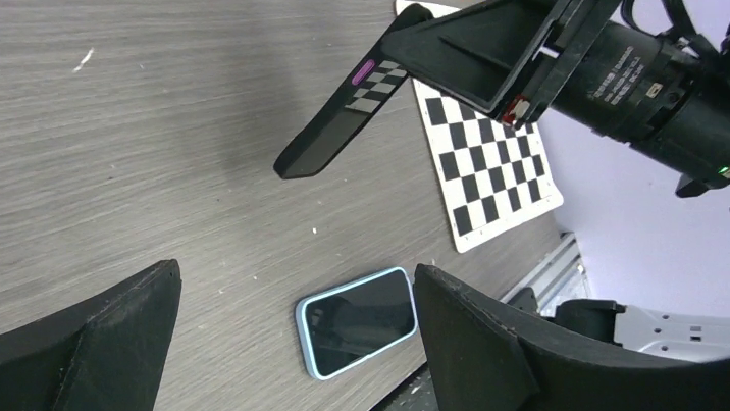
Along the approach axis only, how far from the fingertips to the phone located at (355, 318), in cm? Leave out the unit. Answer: 11.7
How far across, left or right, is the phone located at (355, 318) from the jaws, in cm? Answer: right by 5.5
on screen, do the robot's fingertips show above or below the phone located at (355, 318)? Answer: above
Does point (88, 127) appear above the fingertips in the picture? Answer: yes
